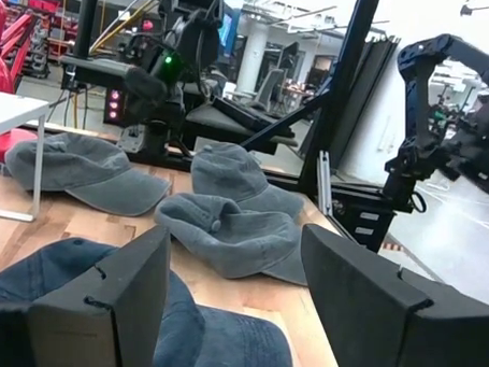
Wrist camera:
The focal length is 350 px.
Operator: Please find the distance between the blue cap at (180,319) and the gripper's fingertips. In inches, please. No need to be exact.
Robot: 7 in
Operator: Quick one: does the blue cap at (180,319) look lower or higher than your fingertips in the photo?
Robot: lower
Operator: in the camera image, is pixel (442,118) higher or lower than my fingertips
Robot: higher
